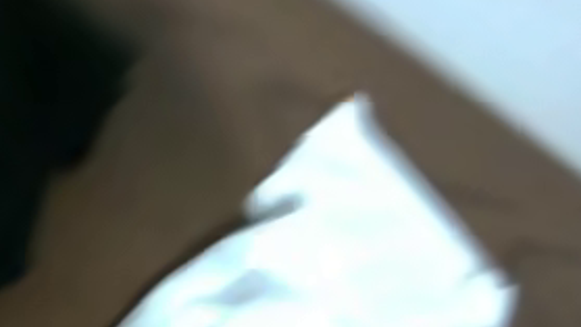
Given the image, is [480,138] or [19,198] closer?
[19,198]

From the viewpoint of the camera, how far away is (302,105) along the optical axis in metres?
0.420

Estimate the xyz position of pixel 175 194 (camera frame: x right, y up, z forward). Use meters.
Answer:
(-0.061, -0.016, 0.350)

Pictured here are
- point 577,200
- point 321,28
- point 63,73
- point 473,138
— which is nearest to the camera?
point 63,73

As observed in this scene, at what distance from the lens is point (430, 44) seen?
19.00 inches

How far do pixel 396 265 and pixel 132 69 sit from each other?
0.649 ft

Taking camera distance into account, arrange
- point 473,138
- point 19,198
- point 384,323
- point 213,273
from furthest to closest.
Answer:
point 473,138 > point 384,323 > point 213,273 > point 19,198

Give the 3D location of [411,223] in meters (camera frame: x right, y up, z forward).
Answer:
(0.074, -0.039, 0.441)

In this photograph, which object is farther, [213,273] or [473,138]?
[473,138]

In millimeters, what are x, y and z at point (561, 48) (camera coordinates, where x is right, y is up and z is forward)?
(169, 71, 462)

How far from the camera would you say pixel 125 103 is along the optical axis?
0.350m

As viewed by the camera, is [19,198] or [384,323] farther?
[384,323]

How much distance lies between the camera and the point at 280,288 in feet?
1.211

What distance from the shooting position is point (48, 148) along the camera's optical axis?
295mm

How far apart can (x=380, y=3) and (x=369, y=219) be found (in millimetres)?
145

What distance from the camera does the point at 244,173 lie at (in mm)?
380

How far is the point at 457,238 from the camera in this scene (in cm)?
46.1

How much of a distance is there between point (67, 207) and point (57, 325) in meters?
0.057

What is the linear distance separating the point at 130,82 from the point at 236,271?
115 mm

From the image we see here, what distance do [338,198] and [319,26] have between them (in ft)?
0.380

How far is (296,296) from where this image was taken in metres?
0.374

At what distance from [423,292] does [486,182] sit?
108 millimetres

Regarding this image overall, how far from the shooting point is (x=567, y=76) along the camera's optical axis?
479 mm
